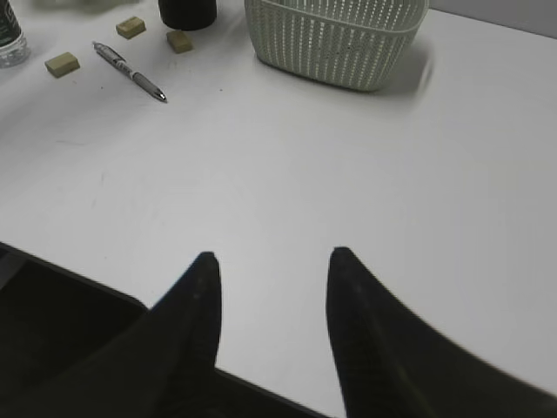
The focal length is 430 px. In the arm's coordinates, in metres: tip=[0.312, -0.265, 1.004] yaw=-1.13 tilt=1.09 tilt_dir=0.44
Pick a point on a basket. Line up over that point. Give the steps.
Basket: at (346, 43)
Spot straight below the gripper: below the picture
Gap right in the picture ≈ 0.084 m
Gap up in the picture ≈ 0.359 m
Picture right, in the arm's axes = (cos(yaw), sin(yaw)) = (cos(-1.13), sin(-1.13)) = (0.427, -0.904)
Picture up, in the arm's axes = (-sin(yaw), cos(yaw)) = (0.904, 0.427)
Move = gap right × picture right + gap up × picture up = 0.084 × (0.427, -0.904) + 0.359 × (0.904, 0.427) = (0.360, 0.077) m
Target = tip + move = (0.312, -0.265) + (0.360, 0.077) = (0.672, -0.188) m
Length of the move = √(0.360² + 0.077²) = 0.368 m
Already lined up (within 0.02 m)? 0.368 ≥ 0.02, so no
